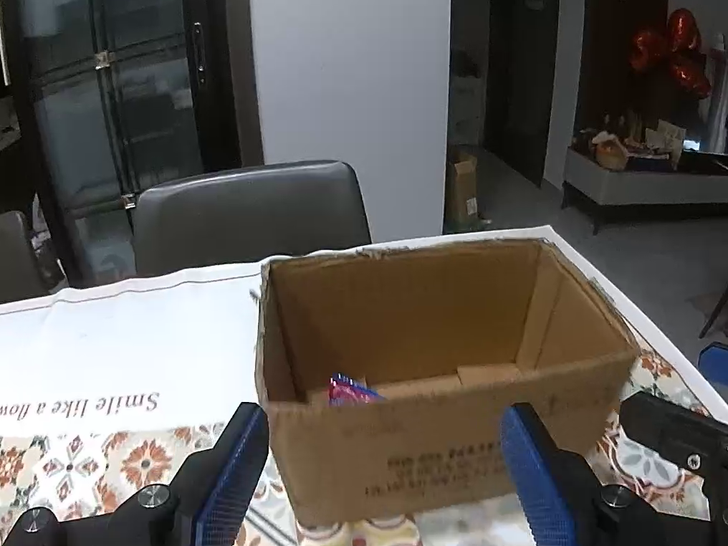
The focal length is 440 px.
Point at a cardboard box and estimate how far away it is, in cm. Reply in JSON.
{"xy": [459, 332], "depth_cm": 39.7}
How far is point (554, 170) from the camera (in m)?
2.59
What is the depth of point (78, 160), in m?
1.20
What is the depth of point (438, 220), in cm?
155.6
